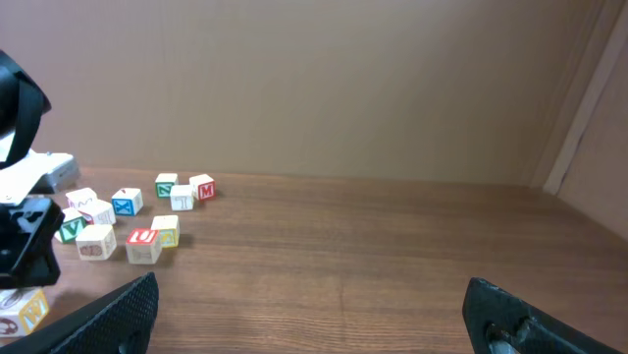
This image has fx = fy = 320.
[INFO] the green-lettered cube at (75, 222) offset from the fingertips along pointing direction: 27.0 cm.
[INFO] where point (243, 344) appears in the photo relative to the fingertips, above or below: Below.
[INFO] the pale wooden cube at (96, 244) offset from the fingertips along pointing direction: 22.9 cm.
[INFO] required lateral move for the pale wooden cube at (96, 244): Left.
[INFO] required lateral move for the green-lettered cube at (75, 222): Left.
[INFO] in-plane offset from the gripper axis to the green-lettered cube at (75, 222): Left: 30.5 cm, then down: 15.1 cm.
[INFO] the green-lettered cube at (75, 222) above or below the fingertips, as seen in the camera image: Above.
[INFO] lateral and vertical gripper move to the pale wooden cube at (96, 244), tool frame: Left: 25.2 cm, then down: 15.5 cm.
